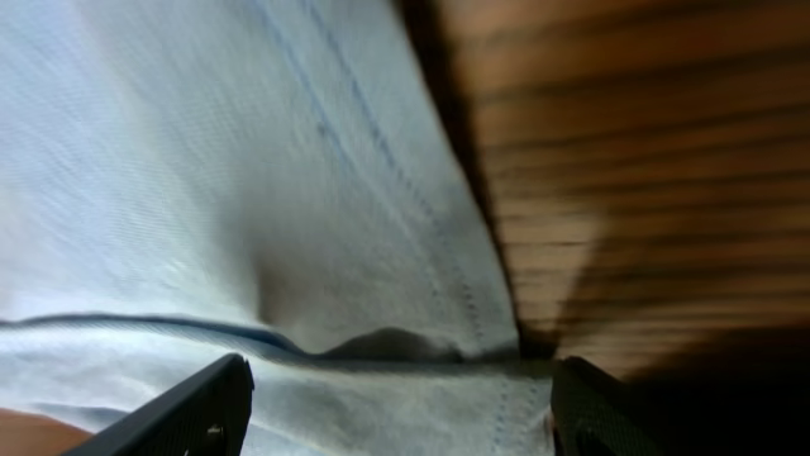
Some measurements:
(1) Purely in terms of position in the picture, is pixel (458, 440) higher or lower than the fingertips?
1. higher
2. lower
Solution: 2
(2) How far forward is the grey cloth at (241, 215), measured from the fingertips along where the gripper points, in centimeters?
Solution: 1.3 centimeters
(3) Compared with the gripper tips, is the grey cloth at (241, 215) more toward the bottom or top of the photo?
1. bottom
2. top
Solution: 2
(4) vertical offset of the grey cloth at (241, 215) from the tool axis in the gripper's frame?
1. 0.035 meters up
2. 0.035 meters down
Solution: 1
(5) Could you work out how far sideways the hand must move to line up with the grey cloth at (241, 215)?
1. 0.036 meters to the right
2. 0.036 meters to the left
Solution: 2
